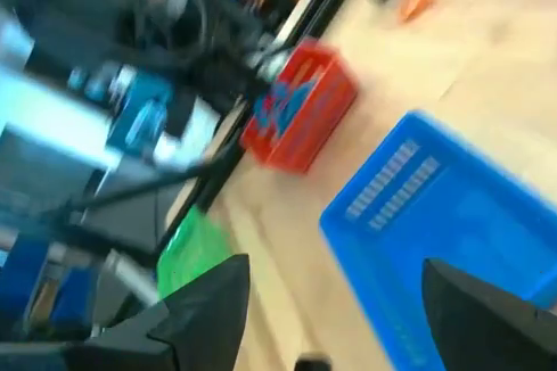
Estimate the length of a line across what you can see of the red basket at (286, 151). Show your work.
True size ≈ 14.1 cm
Opposite edges: (267, 165), (337, 53)
Apparent size = √((337 − 267)² + (165 − 53)²) = 132 px
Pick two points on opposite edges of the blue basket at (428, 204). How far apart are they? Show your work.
True size ≈ 11.5 cm
Opposite edges: (354, 290), (518, 183)
Apparent size = √((518 − 354)² + (290 − 183)²) = 196 px
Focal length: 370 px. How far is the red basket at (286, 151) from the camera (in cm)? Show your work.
Depth = focal length × true size ÷ apparent size = 370 × 14.1 ÷ 132 = 39.5 cm
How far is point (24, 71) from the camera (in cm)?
376.1
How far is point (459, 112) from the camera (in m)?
0.307
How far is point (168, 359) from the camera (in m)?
0.055
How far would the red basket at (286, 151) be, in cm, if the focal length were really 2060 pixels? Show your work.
Depth = focal length × true size ÷ apparent size = 2060 × 14.1 ÷ 132 = 220.0 cm
